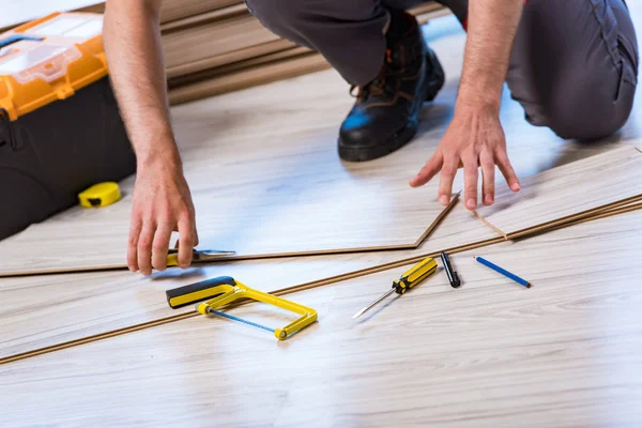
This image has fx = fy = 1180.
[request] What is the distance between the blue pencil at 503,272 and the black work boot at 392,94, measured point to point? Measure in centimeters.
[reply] I'd say 71.6 cm.
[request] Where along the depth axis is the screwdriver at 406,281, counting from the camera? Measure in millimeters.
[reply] Roughly 2028 mm from the viewpoint.
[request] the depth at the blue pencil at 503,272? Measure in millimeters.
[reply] 2012 mm from the camera.
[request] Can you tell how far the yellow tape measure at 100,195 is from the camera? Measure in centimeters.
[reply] Depth: 258.8 cm.
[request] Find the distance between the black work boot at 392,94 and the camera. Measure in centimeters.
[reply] The black work boot at 392,94 sits about 261.0 cm away.
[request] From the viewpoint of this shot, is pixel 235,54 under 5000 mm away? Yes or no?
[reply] yes
